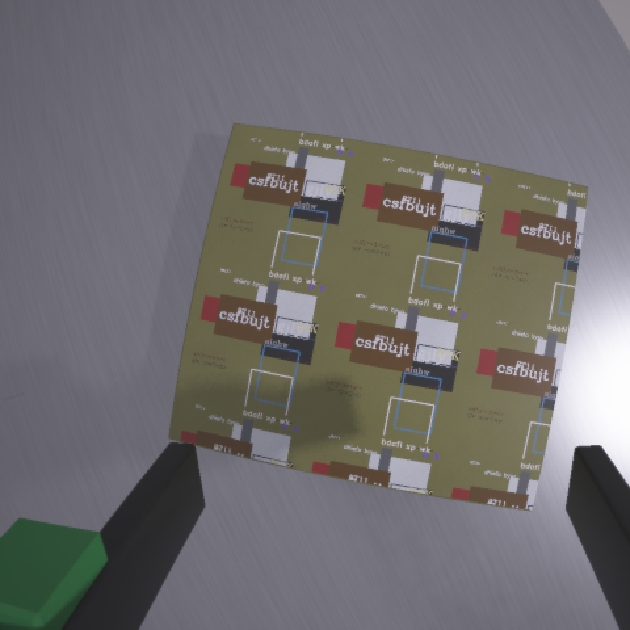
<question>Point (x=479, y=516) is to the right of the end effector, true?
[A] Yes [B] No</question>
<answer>[A] Yes</answer>
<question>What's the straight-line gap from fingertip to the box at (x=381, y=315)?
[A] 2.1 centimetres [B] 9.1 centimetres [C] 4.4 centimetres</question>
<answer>[B] 9.1 centimetres</answer>
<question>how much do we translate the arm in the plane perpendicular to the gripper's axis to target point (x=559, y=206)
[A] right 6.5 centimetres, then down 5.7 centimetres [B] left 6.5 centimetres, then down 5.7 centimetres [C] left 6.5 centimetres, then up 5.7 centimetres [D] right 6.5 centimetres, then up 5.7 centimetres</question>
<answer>[D] right 6.5 centimetres, then up 5.7 centimetres</answer>
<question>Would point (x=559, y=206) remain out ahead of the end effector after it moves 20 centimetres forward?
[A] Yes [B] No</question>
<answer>[B] No</answer>
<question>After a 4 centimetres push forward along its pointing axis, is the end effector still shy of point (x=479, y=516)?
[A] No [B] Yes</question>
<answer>[B] Yes</answer>
